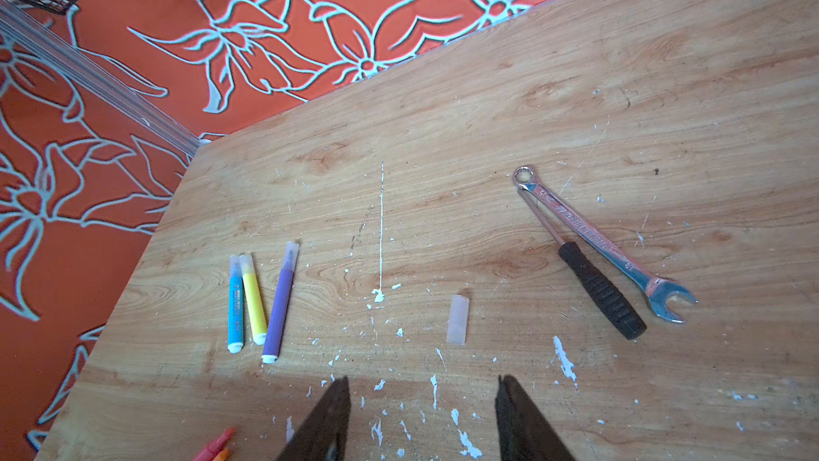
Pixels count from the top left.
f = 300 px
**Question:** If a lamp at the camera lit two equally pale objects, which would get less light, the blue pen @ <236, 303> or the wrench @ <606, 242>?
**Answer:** the blue pen

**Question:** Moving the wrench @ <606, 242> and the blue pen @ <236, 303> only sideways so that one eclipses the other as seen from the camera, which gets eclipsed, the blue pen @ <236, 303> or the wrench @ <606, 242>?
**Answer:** the blue pen

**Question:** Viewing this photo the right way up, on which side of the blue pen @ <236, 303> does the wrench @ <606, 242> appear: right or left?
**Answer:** right

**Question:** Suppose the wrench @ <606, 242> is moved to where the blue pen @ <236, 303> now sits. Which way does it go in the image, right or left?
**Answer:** left

